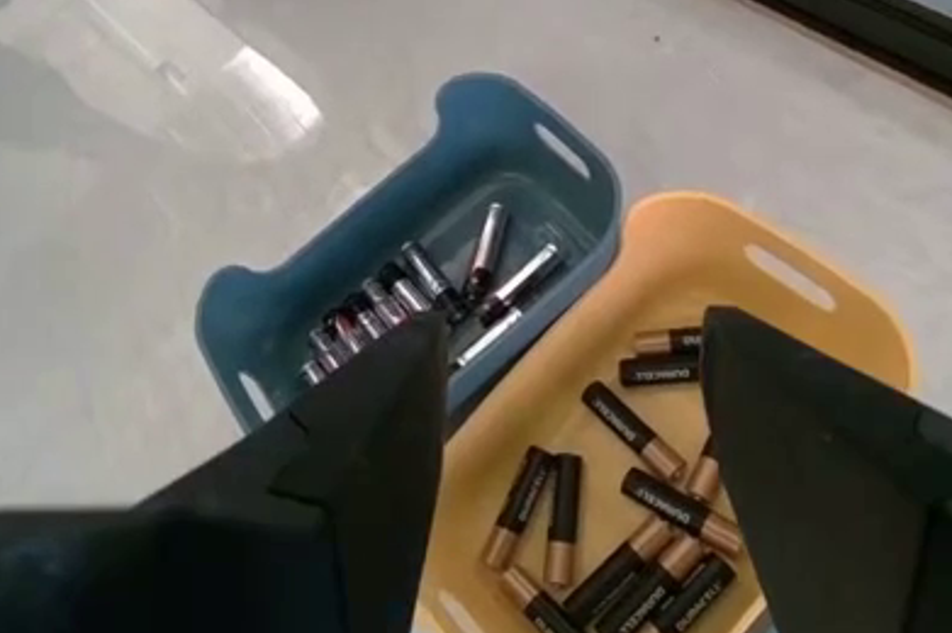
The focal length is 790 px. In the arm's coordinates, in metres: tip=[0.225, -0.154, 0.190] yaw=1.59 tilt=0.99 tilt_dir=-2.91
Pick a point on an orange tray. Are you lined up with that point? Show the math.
Orange tray: at (846, 332)
Spot straight below the gripper: (704, 576)
Offset right in the image ≈ 0.055 m
Offset up in the image ≈ 0.064 m
Image right, in the arm's axes = (cos(yaw), sin(yaw)) = (cos(1.59), sin(1.59)) = (-0.019, 1.000)
Image up, in the arm's axes = (-sin(yaw), cos(yaw)) = (-1.000, -0.019)
Move = offset right * image right + offset up * image up = 0.055 * (-0.019, 1.000) + 0.064 * (-1.000, -0.019) = (-0.065, 0.054) m
Goal = tip + move = (0.225, -0.154) + (-0.065, 0.054) = (0.160, -0.100) m
Distance to move = sqrt((-0.065)^2 + 0.054^2) = 0.085 m
Lined up (within 0.02 m)? 0.085 >= 0.02, so no
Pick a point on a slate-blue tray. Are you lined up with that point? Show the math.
Slate-blue tray: at (298, 310)
Spot straight below the gripper: (704, 576)
Offset right in the image ≈ -0.152 m
Offset up in the image ≈ 0.109 m
Image right, in the arm's axes = (cos(yaw), sin(yaw)) = (cos(1.59), sin(1.59)) = (-0.019, 1.000)
Image up, in the arm's axes = (-sin(yaw), cos(yaw)) = (-1.000, -0.019)
Move = offset right * image right + offset up * image up = -0.152 * (-0.019, 1.000) + 0.109 * (-1.000, -0.019) = (-0.106, -0.154) m
Goal = tip + move = (0.225, -0.154) + (-0.106, -0.154) = (0.119, -0.308) m
Distance to move = sqrt((-0.106)^2 + (-0.154)^2) = 0.187 m
Lined up (within 0.02 m)? 0.187 >= 0.02, so no
